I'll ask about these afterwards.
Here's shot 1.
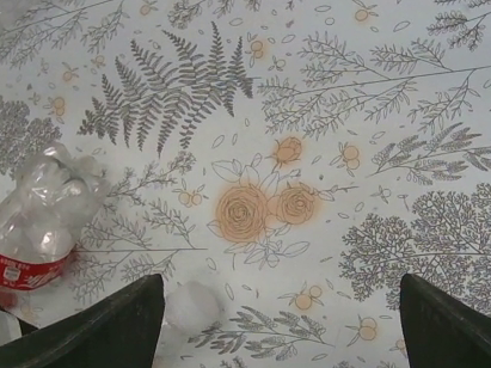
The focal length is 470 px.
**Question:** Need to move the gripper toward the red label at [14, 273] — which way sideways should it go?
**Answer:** left

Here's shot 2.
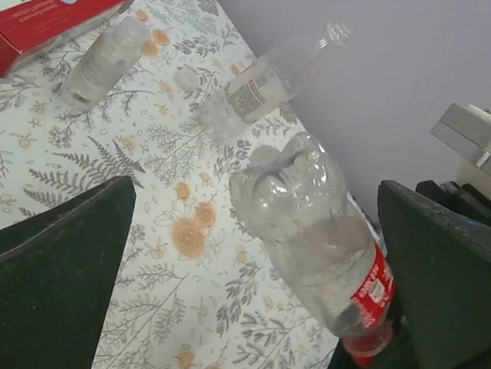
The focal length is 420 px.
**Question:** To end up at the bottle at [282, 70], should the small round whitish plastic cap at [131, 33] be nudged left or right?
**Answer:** right

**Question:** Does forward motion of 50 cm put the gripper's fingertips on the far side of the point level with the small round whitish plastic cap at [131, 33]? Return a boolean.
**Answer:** true

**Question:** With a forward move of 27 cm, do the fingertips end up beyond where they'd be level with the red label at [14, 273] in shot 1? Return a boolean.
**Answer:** true

